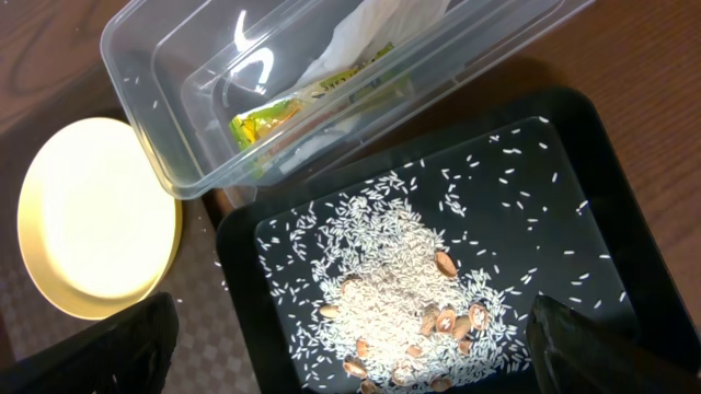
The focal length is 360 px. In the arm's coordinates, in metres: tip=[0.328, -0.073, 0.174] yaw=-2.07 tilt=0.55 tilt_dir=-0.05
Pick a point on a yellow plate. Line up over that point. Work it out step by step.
Yellow plate: at (99, 212)
Spot straight below the gripper: (409, 255)
Offset right in the picture ≈ -0.299 m
Offset up in the picture ≈ 0.031 m
Picture right, in the arm's axes = (cos(yaw), sin(yaw)) = (cos(-2.07), sin(-2.07)) = (-0.479, -0.878)
Picture up, in the arm's axes = (-sin(yaw), cos(yaw)) = (0.878, -0.479)
Move = offset right × picture right + offset up × picture up = -0.299 × (-0.479, -0.878) + 0.031 × (0.878, -0.479) = (0.170, 0.248) m
New position = tip + move = (0.328, -0.073) + (0.170, 0.248) = (0.498, 0.175) m
Length of the move = √(0.170² + 0.248²) = 0.301 m
Already lined up (within 0.02 m)? 0.301 ≥ 0.02, so no
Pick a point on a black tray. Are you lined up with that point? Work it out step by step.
Black tray: at (559, 104)
Spot straight below the gripper: (409, 255)
Offset right in the picture ≈ 0.098 m
Offset up in the picture ≈ 0.101 m
Picture right, in the arm's axes = (cos(yaw), sin(yaw)) = (cos(-2.07), sin(-2.07)) = (-0.479, -0.878)
Picture up, in the arm's axes = (-sin(yaw), cos(yaw)) = (0.878, -0.479)
Move = offset right × picture right + offset up × picture up = 0.098 × (-0.479, -0.878) + 0.101 × (0.878, -0.479) = (0.042, -0.134) m
New position = tip + move = (0.328, -0.073) + (0.042, -0.134) = (0.370, -0.207) m
Length of the move = √(0.042² + (-0.134)²) = 0.140 m
Lined up (within 0.02 m)? 0.140 ≥ 0.02, so no
